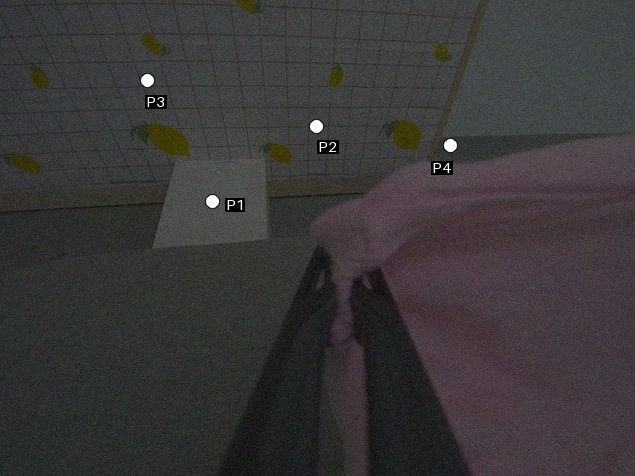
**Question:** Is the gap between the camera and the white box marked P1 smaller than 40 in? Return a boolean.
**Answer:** true

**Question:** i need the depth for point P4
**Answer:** 42.9 in

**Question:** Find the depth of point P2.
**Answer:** 30.4 in

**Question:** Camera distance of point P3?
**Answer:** 25.2 in

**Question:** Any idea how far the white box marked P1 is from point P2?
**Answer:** 11.9 in

